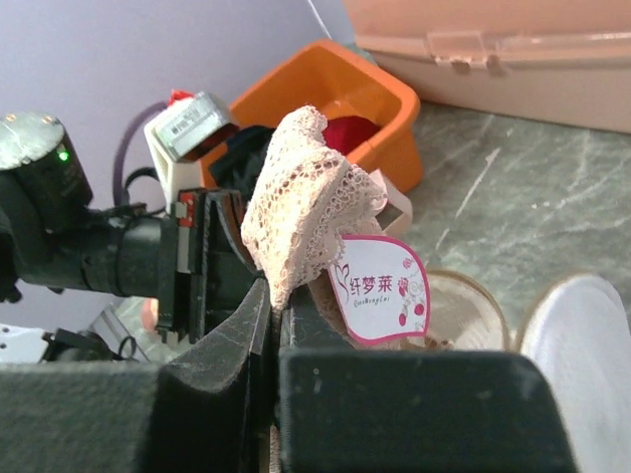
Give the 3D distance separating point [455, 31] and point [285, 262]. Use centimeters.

It's about 40.1 cm.

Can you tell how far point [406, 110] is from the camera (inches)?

The camera is 17.0 in from point [406, 110].

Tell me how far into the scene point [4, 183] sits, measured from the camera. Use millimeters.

Around 220 mm.

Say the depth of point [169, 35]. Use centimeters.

Maybe 74.6 cm.

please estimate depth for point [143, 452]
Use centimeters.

3.1 cm from the camera.

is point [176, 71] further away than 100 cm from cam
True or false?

False

